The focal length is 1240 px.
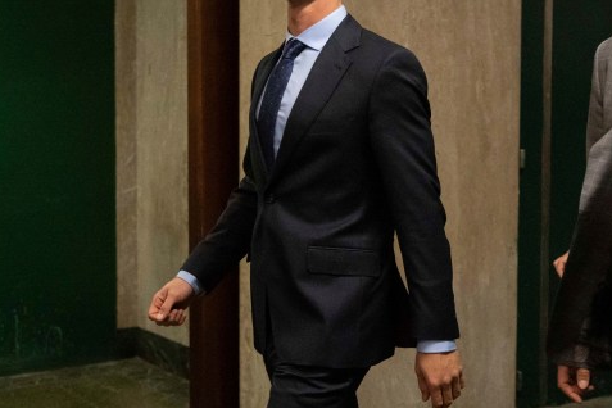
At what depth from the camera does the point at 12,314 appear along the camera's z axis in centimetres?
591

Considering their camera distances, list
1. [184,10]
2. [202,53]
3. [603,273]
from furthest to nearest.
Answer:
1. [184,10]
2. [202,53]
3. [603,273]

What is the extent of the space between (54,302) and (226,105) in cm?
209

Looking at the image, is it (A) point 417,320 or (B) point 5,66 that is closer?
(A) point 417,320

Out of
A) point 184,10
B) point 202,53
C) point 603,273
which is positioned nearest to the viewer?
point 603,273

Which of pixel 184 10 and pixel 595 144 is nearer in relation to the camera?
pixel 595 144

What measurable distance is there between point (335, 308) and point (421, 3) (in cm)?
189

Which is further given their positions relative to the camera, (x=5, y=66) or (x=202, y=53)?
(x=5, y=66)

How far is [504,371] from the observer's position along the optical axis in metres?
4.60

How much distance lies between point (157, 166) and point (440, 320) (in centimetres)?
364

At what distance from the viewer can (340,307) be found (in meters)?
2.61

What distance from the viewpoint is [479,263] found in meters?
4.47

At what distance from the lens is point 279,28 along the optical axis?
4.02m

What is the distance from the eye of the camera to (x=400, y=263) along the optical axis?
167 inches

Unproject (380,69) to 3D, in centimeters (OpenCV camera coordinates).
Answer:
(16, -28, 262)

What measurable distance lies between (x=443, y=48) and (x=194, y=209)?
40.8 inches

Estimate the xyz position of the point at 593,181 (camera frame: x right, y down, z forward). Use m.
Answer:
(0.57, -0.04, 2.46)

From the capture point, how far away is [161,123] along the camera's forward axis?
19.8ft

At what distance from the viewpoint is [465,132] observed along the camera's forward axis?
14.4 ft

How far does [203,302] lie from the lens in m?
4.39

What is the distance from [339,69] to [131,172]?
12.2ft

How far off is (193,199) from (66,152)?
1858mm

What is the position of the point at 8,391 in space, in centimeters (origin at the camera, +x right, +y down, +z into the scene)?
(-136, 86, 566)
